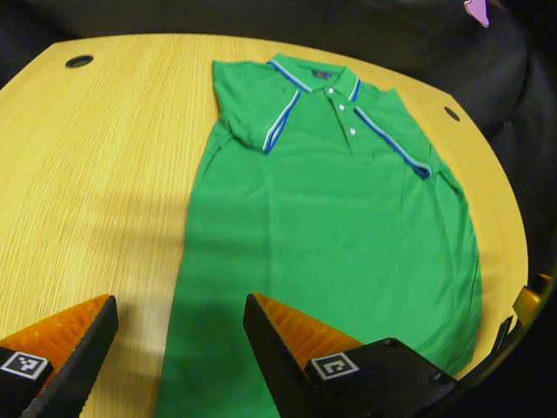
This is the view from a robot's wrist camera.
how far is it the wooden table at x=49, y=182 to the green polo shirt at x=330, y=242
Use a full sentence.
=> The vector from the wooden table at x=49, y=182 to the green polo shirt at x=330, y=242 has a length of 26.6 centimetres.
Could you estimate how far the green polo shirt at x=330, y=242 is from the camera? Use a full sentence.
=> The camera sees the green polo shirt at x=330, y=242 at a depth of 22.7 centimetres.
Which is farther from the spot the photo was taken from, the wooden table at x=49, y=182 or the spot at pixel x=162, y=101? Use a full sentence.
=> Between the wooden table at x=49, y=182 and the spot at pixel x=162, y=101, the one lying at greater depth is the spot at pixel x=162, y=101.
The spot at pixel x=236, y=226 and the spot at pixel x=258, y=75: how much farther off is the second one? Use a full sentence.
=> The additional distance from the camera to the spot at pixel x=258, y=75, beyond the spot at pixel x=236, y=226, is 14.9 centimetres.
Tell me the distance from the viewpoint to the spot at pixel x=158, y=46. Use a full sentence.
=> Along the camera's viewing axis, the spot at pixel x=158, y=46 is 37.0 centimetres out.
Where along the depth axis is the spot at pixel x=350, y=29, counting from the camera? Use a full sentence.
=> Looking through the camera, the spot at pixel x=350, y=29 is about 44.5 centimetres away.
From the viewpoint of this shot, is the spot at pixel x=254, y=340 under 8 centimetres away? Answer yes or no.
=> no
